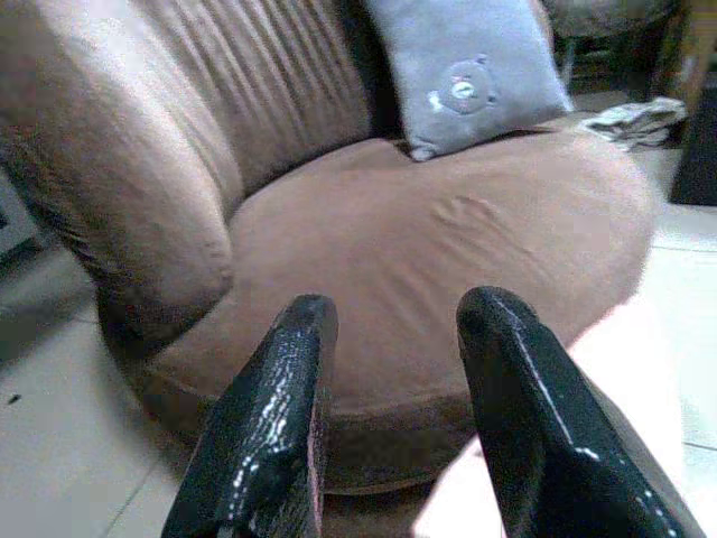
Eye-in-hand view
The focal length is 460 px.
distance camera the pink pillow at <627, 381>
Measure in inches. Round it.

15in

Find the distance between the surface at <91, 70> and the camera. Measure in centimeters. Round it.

39cm

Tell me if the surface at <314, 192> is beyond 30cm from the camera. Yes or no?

Yes

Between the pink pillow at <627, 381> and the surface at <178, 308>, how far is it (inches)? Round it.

16in

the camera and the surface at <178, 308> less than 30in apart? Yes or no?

Yes

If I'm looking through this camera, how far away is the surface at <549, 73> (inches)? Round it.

27in

